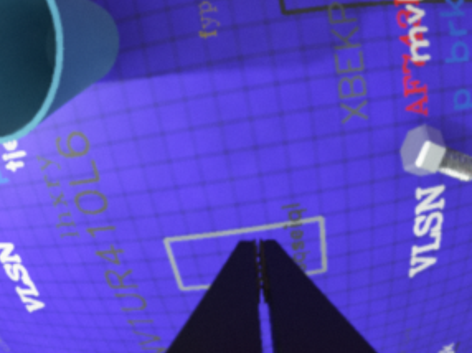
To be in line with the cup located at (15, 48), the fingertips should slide 150 millimeters to the left.
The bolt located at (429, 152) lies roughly 144 millimeters from the fingertips.
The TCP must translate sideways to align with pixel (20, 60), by 148 millimeters to the left.
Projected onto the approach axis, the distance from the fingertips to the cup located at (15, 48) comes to 82 millimeters.
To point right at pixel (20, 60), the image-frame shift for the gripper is up.
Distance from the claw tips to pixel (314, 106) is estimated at 125 millimeters.
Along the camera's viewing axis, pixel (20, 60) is 189 millimeters out.
